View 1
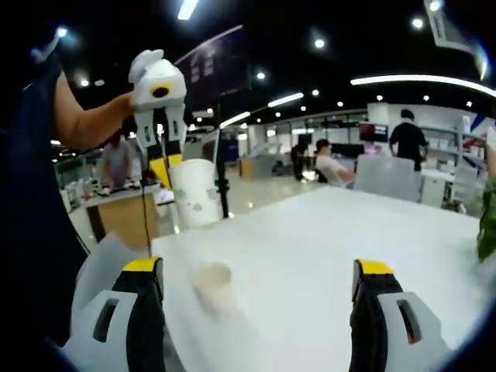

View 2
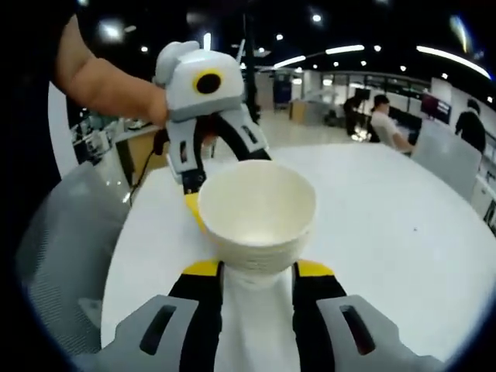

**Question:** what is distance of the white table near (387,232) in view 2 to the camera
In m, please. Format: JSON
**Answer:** {"answer_m": 0.23}

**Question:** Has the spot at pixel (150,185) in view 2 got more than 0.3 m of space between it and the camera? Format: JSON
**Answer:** {"answer": true}

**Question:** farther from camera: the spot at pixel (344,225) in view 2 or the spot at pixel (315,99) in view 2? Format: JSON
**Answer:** {"answer": "spot at pixel (315,99) in view 2"}

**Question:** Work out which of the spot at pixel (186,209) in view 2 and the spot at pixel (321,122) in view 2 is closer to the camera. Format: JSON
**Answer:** {"answer": "spot at pixel (186,209) in view 2"}

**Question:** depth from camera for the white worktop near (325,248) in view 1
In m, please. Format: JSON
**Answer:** {"answer_m": 0.45}

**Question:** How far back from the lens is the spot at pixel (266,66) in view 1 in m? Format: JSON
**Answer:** {"answer_m": 2.78}

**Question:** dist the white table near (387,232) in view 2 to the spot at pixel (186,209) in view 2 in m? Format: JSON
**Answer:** {"answer_m": 0.40}

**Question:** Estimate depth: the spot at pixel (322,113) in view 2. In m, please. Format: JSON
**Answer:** {"answer_m": 4.44}

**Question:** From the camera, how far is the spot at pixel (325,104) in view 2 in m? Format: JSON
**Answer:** {"answer_m": 4.29}

